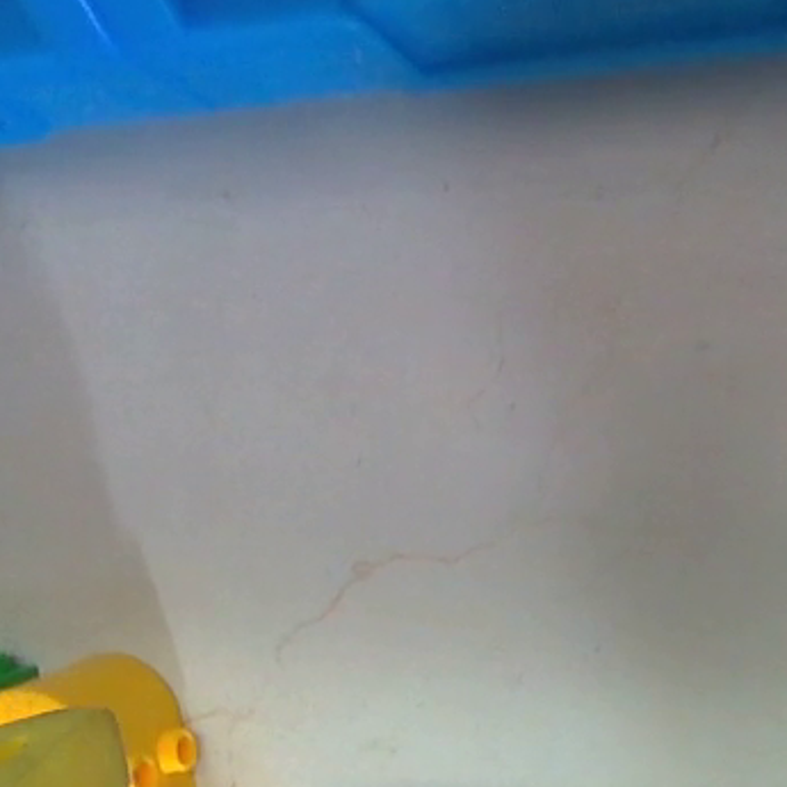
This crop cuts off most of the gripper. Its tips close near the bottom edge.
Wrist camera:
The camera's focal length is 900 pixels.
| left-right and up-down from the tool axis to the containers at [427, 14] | 8 millimetres to the left, 68 millimetres up |
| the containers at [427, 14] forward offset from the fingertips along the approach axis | 89 millimetres |
